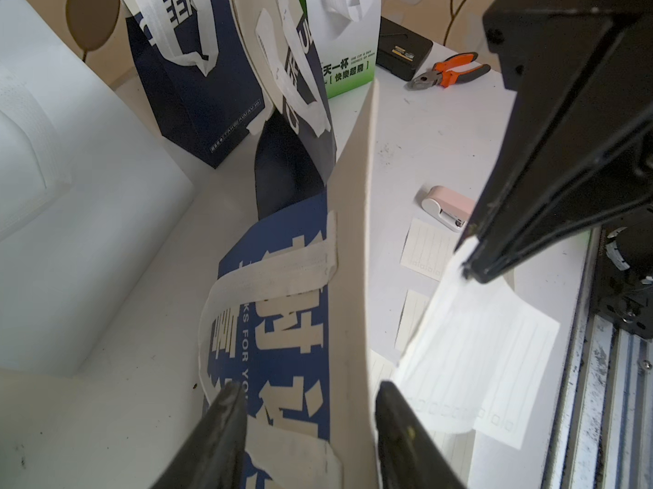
1. Sideways move to line up with the pale pink stapler, please.
7.0 inches to the right
2. What is the forward (approach-axis) distance from the jaw tips to the pale pink stapler?
11.9 inches
